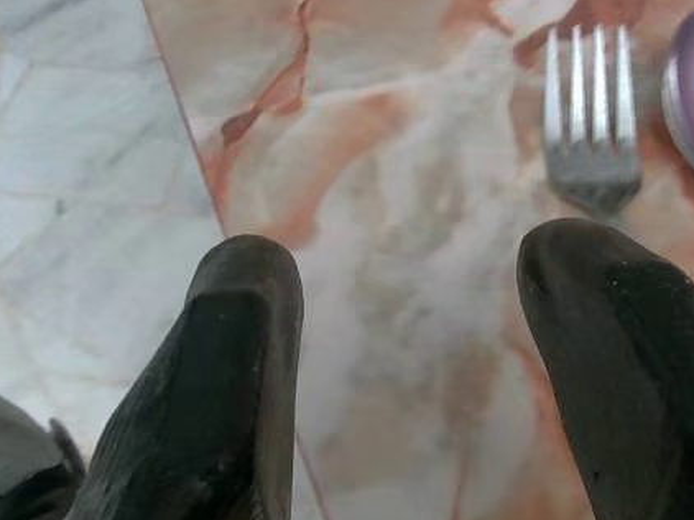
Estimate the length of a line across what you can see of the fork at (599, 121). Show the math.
True size ~ 2.4 cm
Edge pixels: (544, 126), (635, 118)
Size in the image = sqrt((635 - 544)**2 + (126 - 118)**2) = 91 px
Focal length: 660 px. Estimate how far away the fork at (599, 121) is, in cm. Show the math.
Distance = focal length * true size / size in the image = 660 * 2.4 / 91 = 17.4 cm
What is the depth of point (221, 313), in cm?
7.1
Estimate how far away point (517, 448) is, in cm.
14.1
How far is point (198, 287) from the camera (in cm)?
8.2
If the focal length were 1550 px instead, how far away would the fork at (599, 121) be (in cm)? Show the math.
Distance = focal length * true size / size in the image = 1550 * 2.4 / 91 = 40.9 cm
